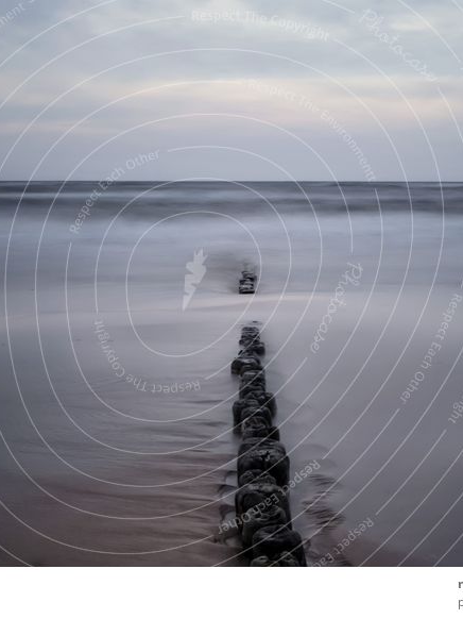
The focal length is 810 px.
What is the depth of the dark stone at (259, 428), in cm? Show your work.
Edges: (239, 431), (279, 433)
True size ≈ 22.6 cm
Size in the image = √((279 - 239)² + (433 - 431)²) = 40 px
Depth = focal length · true size / size in the image = 810 · 22.6 / 40 = 457.6 cm
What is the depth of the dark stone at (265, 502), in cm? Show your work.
Edges: (234, 498), (288, 500)
True size ≈ 25.2 cm
Size in the image = √((288 - 234)² + (500 - 498)²) = 54 px
Depth = focal length · true size / size in the image = 810 · 25.2 / 54 = 378.0 cm
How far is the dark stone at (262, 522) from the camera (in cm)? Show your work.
Edges: (241, 538), (287, 513)
True size ≈ 23.7 cm
Size in the image = √((287 - 241)² + (538 - 513)²) = 52 px
Depth = focal length · true size / size in the image = 810 · 23.7 / 52 = 369.2 cm
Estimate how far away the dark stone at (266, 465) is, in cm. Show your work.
Edges: (236, 465), (289, 465)
True size ≈ 26.9 cm
Size in the image = 289 - 236 = 53 px
Depth = focal length · true size / size in the image = 810 · 26.9 / 53 = 411.1 cm
